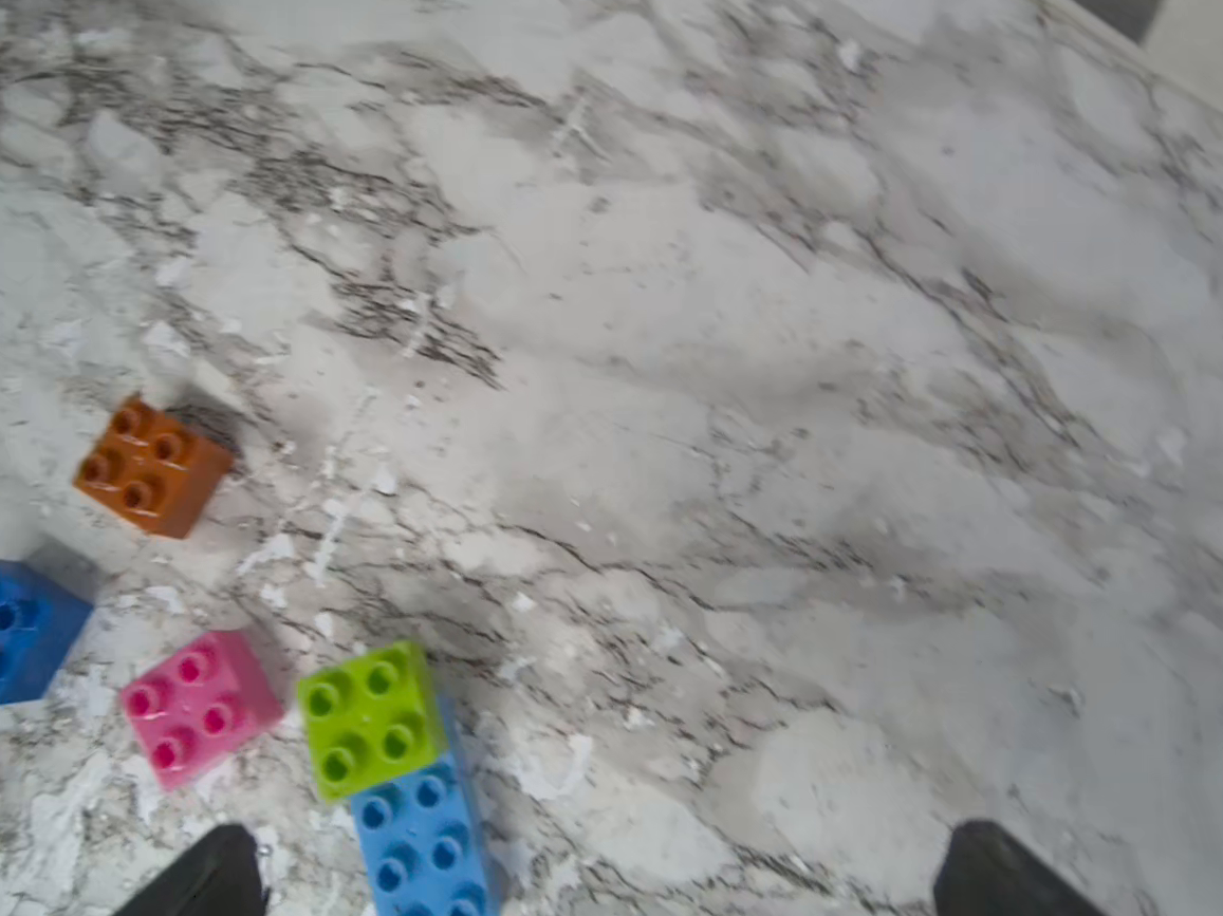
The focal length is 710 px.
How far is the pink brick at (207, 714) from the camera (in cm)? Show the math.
Real size: about 3.2 cm
Opposite edges: (172, 656), (231, 754)
Size in the image = sqrt((231 - 172)^2 + (754 - 656)^2) = 114 px
Depth = focal length * real size / size in the image = 710 * 3.2 / 114 = 19.9 cm
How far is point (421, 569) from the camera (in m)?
0.24
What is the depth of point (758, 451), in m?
0.25
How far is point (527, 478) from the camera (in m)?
0.24
